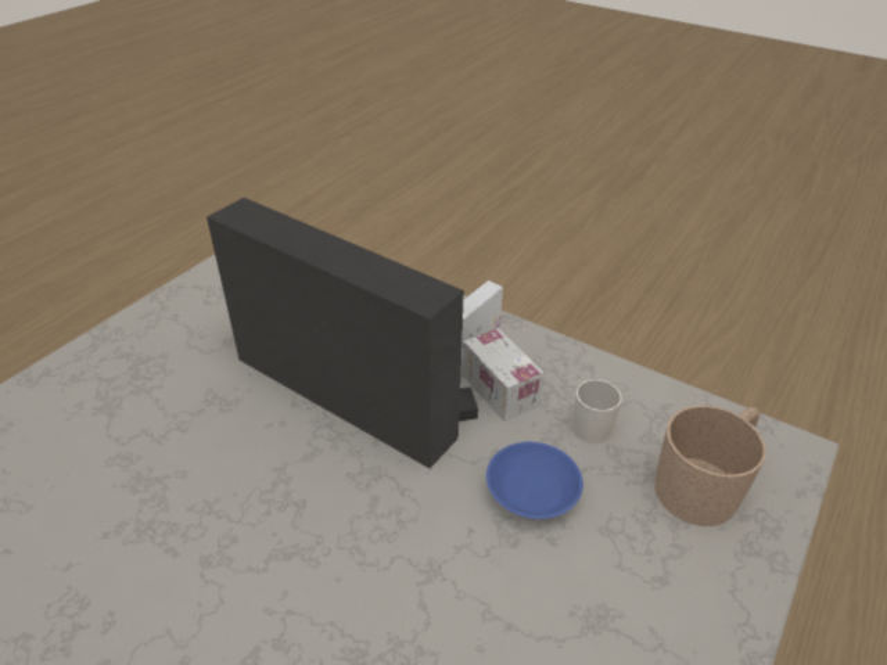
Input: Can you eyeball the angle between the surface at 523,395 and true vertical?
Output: 0 deg.
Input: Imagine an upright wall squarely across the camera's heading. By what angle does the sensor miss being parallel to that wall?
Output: 40 deg.
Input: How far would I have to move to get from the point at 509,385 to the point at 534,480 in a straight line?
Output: 8.6 centimetres.
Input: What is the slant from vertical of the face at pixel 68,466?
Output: 90 deg.
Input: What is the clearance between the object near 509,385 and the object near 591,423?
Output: 3.4 centimetres.
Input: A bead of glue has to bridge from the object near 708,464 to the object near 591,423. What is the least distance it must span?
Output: 4.8 centimetres.
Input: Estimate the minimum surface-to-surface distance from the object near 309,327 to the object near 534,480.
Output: 4.3 centimetres.
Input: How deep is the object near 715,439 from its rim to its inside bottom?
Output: 6.1 centimetres.
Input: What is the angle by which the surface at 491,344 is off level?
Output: 0 deg.
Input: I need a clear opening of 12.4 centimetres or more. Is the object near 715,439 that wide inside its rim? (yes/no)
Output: No.
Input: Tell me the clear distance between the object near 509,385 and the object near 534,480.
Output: 4.0 centimetres.
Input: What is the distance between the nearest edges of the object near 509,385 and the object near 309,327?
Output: 4.8 centimetres.
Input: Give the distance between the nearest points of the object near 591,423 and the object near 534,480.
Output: 3.4 centimetres.
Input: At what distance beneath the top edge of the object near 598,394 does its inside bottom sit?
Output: 4.2 centimetres.
